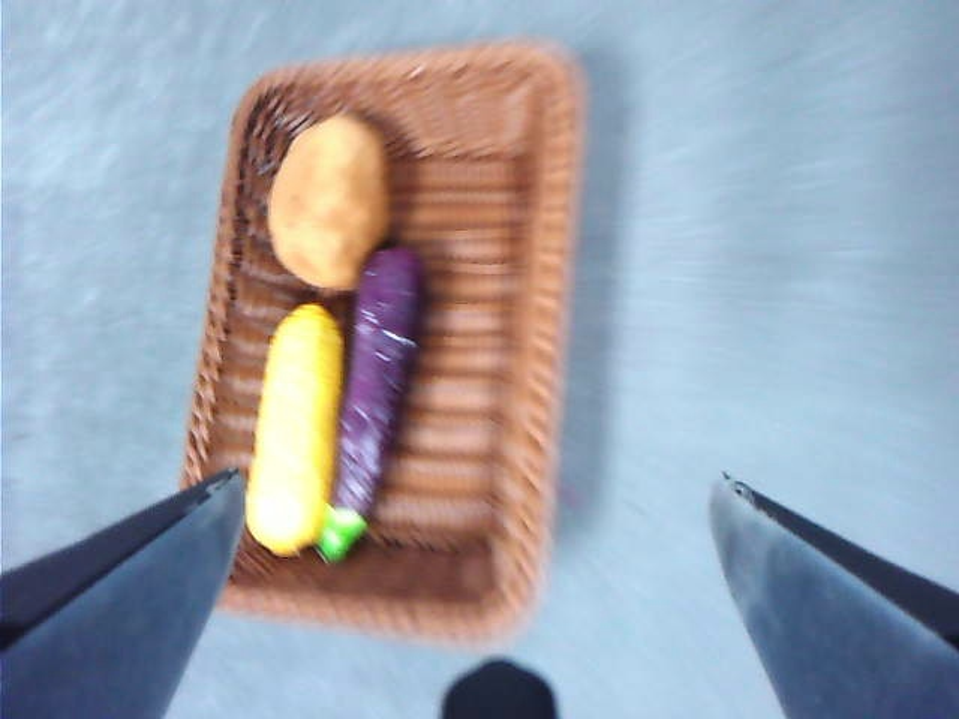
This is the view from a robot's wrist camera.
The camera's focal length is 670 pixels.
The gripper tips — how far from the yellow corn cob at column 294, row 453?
9.4 inches
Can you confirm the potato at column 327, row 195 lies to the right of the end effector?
No
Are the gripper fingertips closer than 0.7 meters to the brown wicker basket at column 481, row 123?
Yes
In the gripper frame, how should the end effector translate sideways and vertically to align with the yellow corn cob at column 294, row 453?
4.0 inches left / 3.9 inches down
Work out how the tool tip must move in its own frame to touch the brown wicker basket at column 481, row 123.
0.2 inches left / 2.3 inches up / 11.0 inches forward
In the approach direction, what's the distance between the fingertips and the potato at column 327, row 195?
9.5 inches
